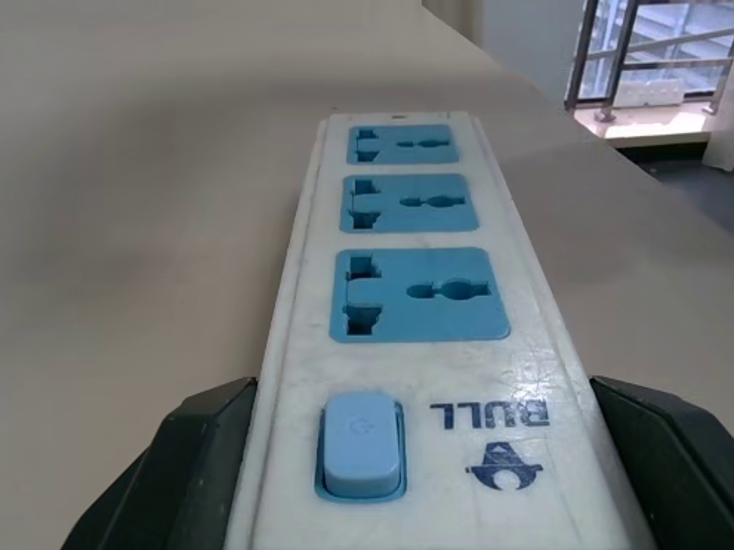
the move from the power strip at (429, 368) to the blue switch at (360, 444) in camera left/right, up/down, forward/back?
Left: 1cm, down: 1cm and back: 2cm
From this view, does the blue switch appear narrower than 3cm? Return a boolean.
True
